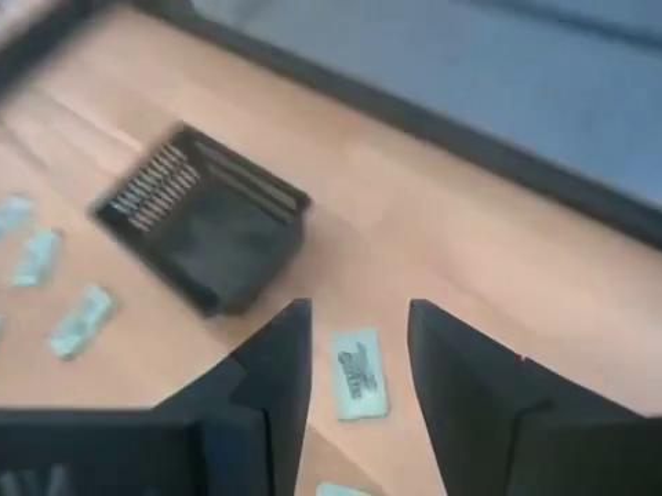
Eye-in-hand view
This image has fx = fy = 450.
**Question:** Tell me how far into the scene the spot at <250, 116> sits, measured from the camera.
a: 31.0 cm
b: 44.9 cm
c: 65.0 cm
**Answer:** b

**Question:** Is the spot at <106, 321> located more distant from the camera compared to the spot at <327, 91>?
a: No
b: Yes
**Answer:** a

**Question:** Find the distance between the spot at <258, 390> and the camera.
a: 19.8 cm
b: 35.9 cm
c: 10.9 cm
d: 6.0 cm
**Answer:** d

**Question:** camera to the spot at <374, 294> distance pls
a: 71.0 cm
b: 307.1 cm
c: 147.7 cm
d: 34.2 cm
**Answer:** d

**Question:** Is the separation between the spot at <123, 145> and the camera under 20 cm?
a: Yes
b: No
**Answer:** b

**Question:** is the camera less than 50 cm away from the spot at <657, 283>
a: Yes
b: No
**Answer:** a

**Question:** What distance separates the spot at <258, 390> from the spot at <123, 145>?
a: 47.1 cm
b: 78.5 cm
**Answer:** a

**Question:** Kindly provide the distance between the spot at <374, 294> and the spot at <657, 283>.
a: 19.1 cm
b: 30.5 cm
c: 78.0 cm
d: 48.8 cm
**Answer:** a

